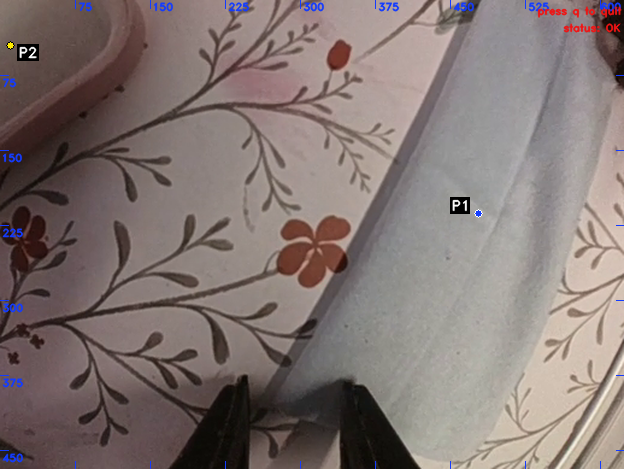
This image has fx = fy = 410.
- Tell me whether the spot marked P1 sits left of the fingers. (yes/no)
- No.
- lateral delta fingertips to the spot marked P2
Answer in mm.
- Left 75mm.
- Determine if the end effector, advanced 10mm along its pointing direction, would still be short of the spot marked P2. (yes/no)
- Yes.
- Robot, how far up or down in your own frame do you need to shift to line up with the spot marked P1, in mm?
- Up 38mm.
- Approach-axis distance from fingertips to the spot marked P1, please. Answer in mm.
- 28mm.
